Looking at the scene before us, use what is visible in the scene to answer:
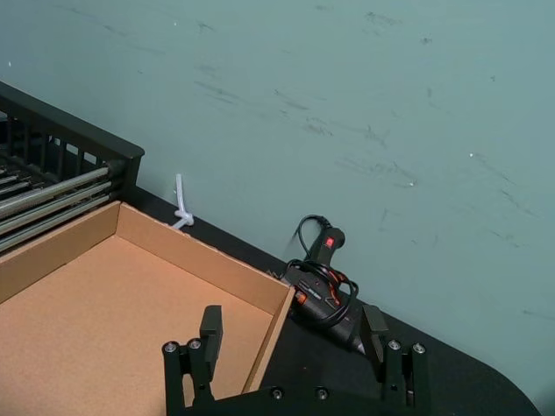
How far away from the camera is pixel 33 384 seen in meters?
0.21

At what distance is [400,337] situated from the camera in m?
0.38

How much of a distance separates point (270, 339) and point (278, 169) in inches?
8.04

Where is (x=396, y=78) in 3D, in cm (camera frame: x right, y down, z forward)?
(11.7, -12.7, 33.7)

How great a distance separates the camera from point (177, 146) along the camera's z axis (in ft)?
1.44

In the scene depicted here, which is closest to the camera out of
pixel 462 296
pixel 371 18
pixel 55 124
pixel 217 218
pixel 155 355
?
pixel 155 355

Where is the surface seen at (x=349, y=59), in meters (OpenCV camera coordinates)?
(0.072, -0.149, 0.344)

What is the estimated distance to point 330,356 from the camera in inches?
12.64

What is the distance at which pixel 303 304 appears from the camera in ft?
1.10

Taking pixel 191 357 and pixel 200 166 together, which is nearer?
pixel 191 357

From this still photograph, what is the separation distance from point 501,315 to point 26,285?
1.541 feet

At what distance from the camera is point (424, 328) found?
417 mm

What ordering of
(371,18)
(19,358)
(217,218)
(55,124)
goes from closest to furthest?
1. (19,358)
2. (371,18)
3. (55,124)
4. (217,218)

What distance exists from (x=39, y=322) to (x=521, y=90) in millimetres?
443

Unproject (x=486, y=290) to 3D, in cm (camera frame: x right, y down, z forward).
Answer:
(23.3, 9.2, 38.0)

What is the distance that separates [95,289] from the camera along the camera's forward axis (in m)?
0.29

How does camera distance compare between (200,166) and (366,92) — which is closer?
(366,92)

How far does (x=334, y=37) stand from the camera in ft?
1.12

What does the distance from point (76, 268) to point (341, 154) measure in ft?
0.93

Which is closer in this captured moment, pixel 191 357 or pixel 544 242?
pixel 191 357

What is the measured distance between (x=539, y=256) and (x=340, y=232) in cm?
20.6

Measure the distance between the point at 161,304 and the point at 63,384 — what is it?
96mm

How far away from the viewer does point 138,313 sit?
28.9 centimetres
